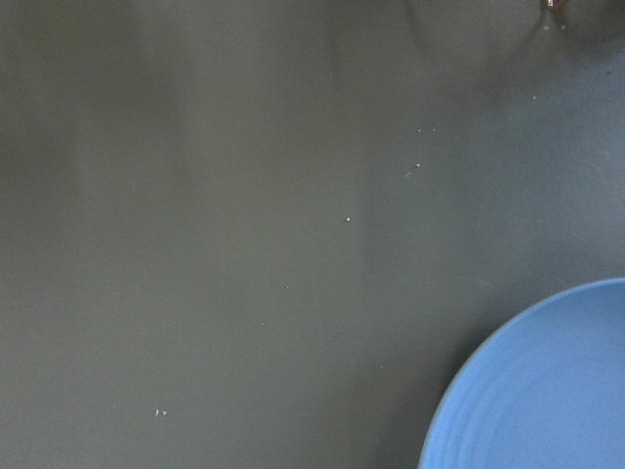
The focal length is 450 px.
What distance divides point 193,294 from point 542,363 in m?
0.19

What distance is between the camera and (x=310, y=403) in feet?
0.79

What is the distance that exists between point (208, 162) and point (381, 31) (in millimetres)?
119

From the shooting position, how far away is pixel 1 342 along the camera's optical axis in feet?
0.77

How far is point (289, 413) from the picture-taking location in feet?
0.79

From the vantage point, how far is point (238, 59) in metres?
0.25

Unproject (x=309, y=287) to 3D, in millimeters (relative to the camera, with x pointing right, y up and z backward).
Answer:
(-2, -27, -243)

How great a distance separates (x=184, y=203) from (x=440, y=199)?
0.14 m

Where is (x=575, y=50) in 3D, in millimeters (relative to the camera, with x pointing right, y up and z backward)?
(148, 106, -255)

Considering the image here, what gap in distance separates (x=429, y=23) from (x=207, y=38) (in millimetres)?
122

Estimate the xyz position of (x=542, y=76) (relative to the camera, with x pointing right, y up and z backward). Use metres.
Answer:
(0.128, 0.090, -0.254)

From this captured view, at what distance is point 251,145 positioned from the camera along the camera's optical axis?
244 mm

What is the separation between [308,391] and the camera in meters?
0.24

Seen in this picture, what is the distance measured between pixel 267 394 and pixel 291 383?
0.01 m

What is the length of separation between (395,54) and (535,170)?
0.10 m

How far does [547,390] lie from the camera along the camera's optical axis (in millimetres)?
246

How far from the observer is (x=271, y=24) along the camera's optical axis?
0.25 metres

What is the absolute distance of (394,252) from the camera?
0.25m
